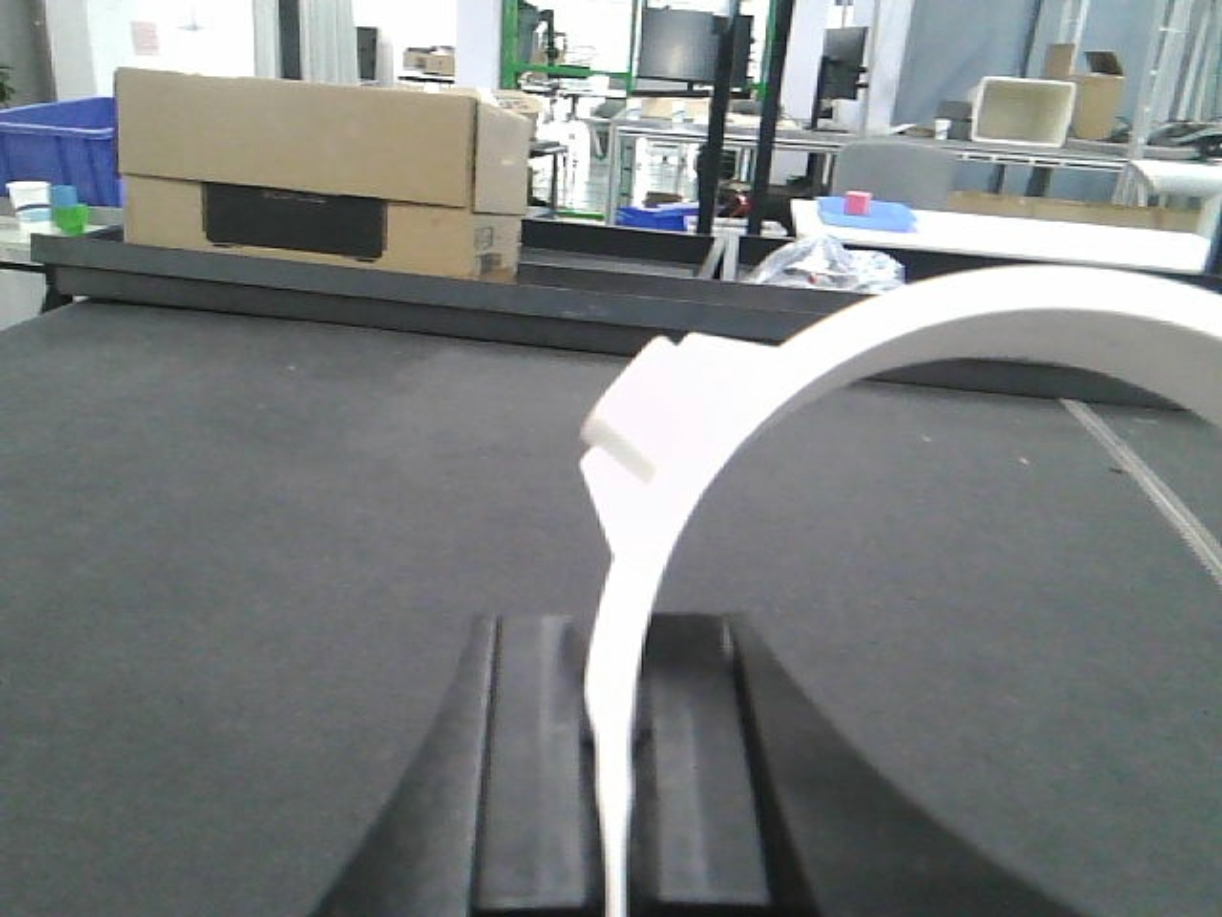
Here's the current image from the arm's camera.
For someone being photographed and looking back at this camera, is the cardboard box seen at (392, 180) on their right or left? Right
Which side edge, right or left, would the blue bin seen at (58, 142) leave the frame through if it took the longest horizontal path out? Right
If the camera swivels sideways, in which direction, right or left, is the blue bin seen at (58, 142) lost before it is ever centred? Right
